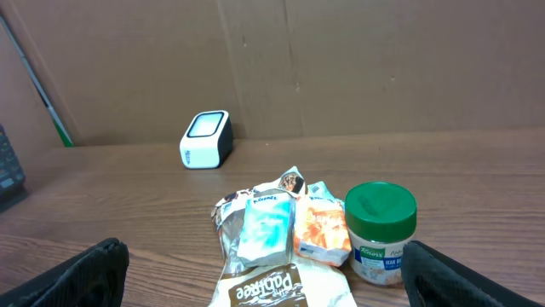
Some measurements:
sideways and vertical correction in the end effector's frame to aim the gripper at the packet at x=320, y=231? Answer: right: 4.7 cm, down: 10.7 cm
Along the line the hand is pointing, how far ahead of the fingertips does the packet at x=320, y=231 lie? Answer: 13.8 cm
